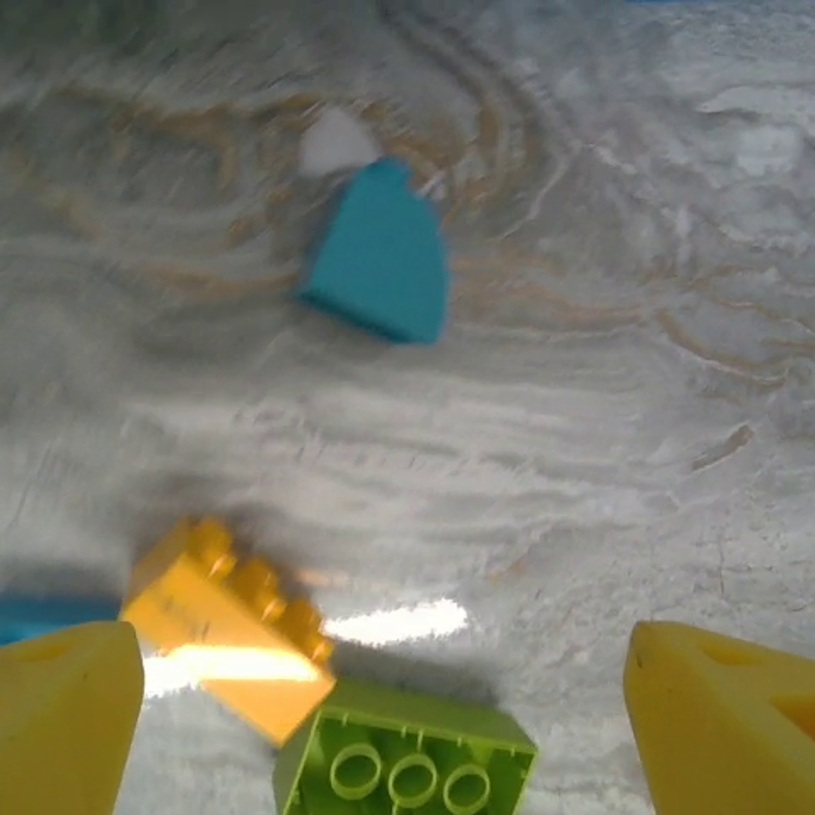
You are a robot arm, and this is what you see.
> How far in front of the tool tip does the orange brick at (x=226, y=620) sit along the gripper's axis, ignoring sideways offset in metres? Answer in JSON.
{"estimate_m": 0.041}
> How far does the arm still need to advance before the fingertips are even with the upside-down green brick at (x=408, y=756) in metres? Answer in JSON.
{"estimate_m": 0.047}
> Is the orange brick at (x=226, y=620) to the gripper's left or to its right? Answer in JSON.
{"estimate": "left"}
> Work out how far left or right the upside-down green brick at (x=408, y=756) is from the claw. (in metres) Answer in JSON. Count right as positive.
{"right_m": 0.007}
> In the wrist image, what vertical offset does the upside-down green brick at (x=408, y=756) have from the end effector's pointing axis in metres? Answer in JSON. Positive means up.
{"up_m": -0.083}
